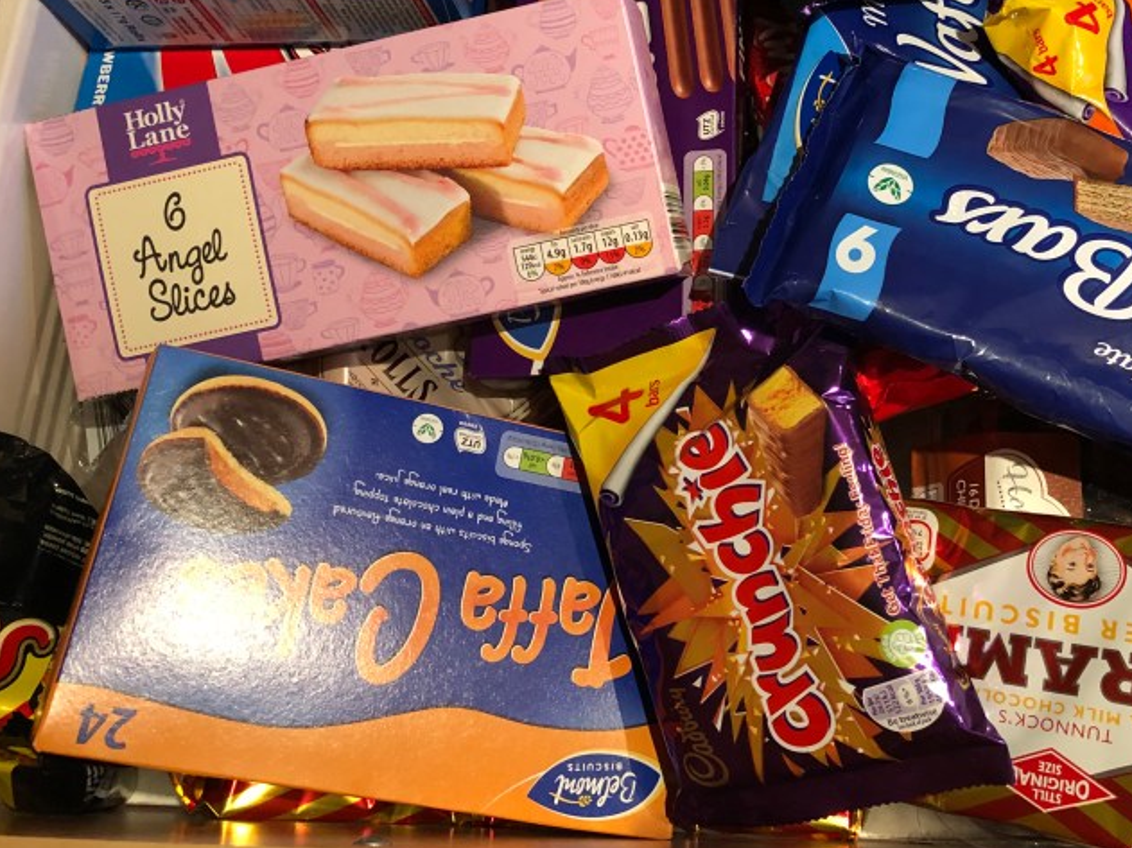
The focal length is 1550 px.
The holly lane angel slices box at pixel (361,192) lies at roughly 42.9 centimetres from the camera.
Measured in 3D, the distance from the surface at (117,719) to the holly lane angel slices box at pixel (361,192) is 14.9 centimetres.
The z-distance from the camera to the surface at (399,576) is 40.7 centimetres.
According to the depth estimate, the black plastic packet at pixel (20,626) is 40.6 centimetres from the camera.
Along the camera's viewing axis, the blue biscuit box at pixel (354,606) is 40.1 centimetres out.
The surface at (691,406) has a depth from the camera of 42.7 centimetres.
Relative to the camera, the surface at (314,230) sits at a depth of 43.3 centimetres.
